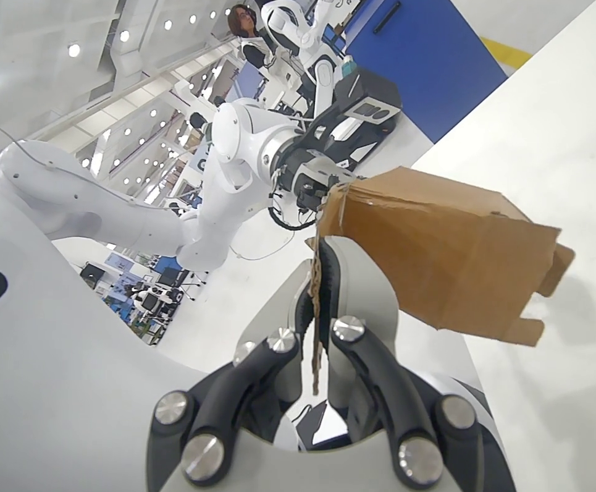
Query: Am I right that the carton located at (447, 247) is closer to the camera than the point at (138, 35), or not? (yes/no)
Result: yes
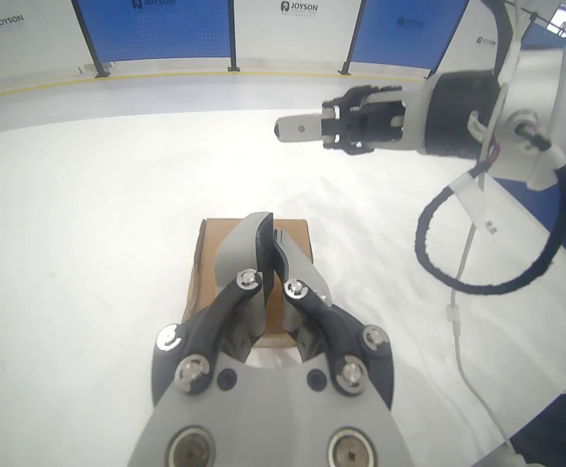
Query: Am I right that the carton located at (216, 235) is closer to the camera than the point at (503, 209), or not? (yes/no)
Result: yes
